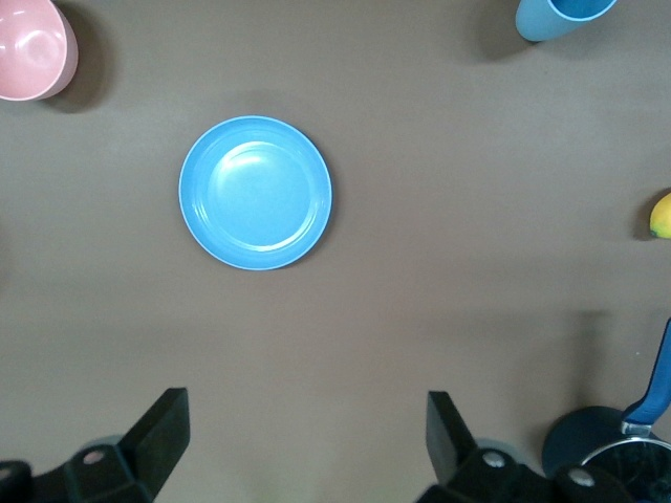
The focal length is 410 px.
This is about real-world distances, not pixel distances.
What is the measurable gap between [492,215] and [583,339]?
226 millimetres

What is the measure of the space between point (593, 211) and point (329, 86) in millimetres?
389

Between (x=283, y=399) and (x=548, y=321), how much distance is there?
15.75 inches

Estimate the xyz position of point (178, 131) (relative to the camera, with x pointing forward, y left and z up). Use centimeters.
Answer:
(53.9, 21.3, 16.3)

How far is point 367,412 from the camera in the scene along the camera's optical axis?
60.4 cm

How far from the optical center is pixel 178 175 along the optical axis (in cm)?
55.0

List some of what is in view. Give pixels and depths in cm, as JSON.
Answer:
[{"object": "blue dish", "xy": [255, 193], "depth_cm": 54.6}]

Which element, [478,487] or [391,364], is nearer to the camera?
[478,487]

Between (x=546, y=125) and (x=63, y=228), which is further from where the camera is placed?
(x=63, y=228)

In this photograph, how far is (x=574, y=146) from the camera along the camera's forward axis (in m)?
0.527

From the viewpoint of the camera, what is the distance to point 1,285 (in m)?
0.585

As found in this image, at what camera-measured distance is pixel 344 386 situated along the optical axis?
23.52 inches

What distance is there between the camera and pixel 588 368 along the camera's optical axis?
22.88 inches

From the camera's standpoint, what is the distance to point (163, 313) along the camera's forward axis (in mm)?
586

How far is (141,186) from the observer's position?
0.553 meters

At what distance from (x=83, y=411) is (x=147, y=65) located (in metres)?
0.518

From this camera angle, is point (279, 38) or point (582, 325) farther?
point (582, 325)

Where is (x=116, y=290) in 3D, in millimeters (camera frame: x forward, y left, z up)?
(582, 319, -54)
